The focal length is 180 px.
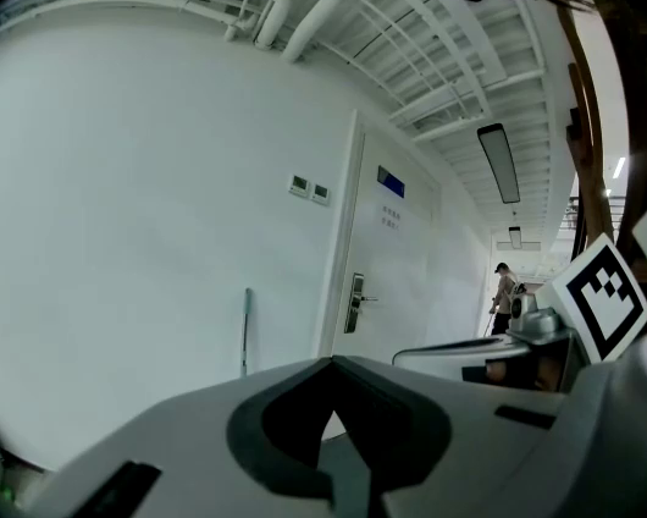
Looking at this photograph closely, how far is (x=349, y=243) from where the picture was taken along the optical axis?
3.164ft

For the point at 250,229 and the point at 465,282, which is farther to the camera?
the point at 465,282

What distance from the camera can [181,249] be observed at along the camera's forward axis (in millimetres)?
563

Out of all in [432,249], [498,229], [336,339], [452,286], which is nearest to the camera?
[336,339]

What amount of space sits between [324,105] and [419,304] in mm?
1559

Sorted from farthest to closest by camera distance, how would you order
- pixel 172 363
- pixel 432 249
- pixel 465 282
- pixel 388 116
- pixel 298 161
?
pixel 465 282 > pixel 432 249 > pixel 388 116 > pixel 298 161 > pixel 172 363

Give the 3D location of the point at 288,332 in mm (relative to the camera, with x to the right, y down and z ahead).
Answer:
(-159, 332, 787)

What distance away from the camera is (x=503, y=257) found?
3.343 meters

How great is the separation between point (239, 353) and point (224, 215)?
0.548 m

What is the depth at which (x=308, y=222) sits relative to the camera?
0.833 meters

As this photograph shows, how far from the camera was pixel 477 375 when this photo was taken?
0.086 m

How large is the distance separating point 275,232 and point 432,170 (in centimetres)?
164.1

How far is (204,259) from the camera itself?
0.609 metres

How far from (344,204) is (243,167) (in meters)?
0.501

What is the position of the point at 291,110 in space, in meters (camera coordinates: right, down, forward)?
(-0.164, -0.725, 0.760)

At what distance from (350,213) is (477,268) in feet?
9.358

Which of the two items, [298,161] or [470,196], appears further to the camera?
[470,196]

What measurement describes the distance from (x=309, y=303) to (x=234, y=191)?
0.578 meters

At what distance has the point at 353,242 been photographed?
0.979 metres

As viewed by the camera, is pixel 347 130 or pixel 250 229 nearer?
pixel 250 229

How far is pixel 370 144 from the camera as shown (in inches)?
41.10

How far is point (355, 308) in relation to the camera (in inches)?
39.31

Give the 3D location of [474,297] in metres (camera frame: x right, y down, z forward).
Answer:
(2.444, 0.615, 2.425)
